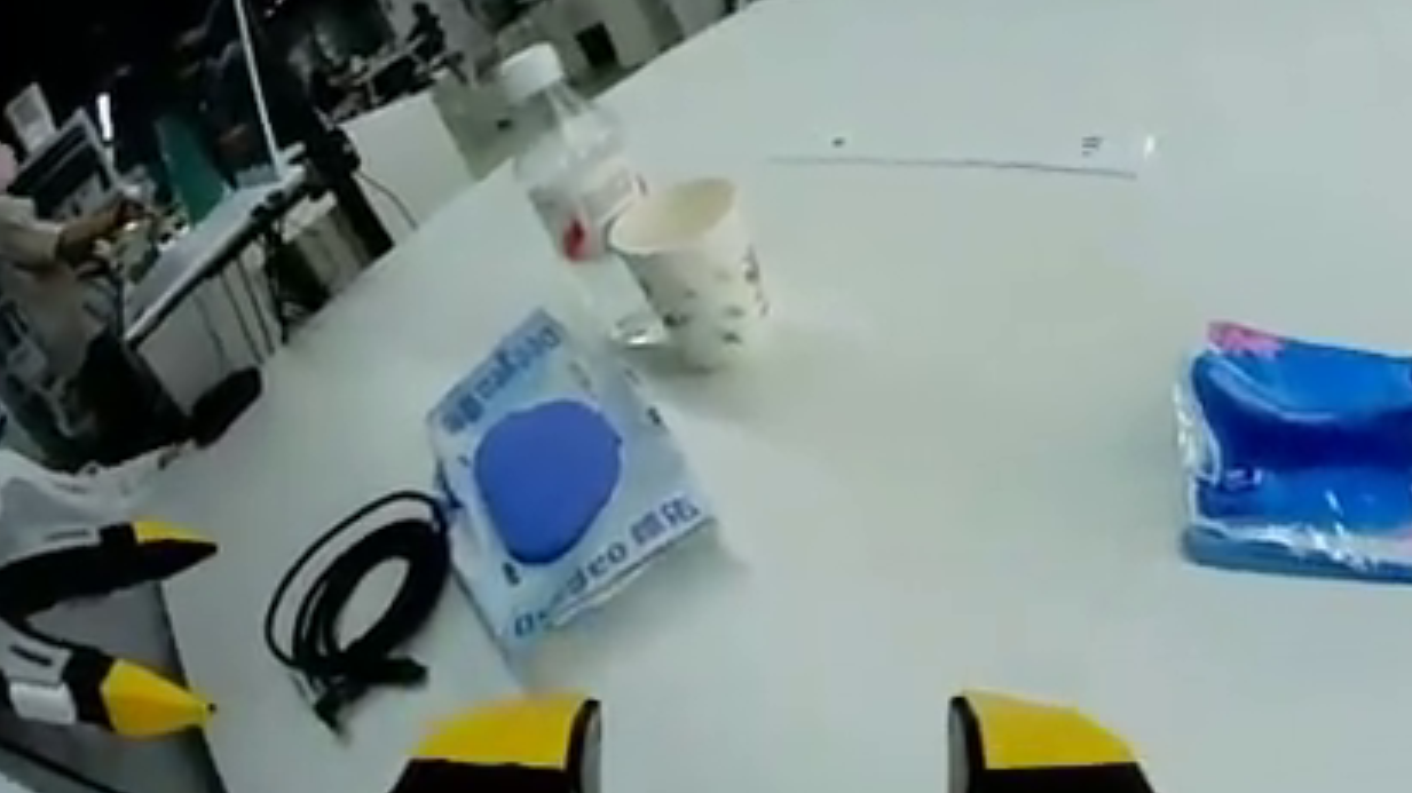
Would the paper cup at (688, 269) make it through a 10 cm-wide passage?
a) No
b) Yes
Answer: b) Yes
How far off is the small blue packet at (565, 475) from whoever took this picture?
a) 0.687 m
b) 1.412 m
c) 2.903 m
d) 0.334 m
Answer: d) 0.334 m
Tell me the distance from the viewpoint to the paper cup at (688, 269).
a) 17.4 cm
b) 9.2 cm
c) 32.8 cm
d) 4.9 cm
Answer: c) 32.8 cm
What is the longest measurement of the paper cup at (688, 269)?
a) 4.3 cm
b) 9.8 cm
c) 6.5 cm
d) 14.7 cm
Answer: b) 9.8 cm
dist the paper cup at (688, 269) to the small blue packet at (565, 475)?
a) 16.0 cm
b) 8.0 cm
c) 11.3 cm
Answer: c) 11.3 cm
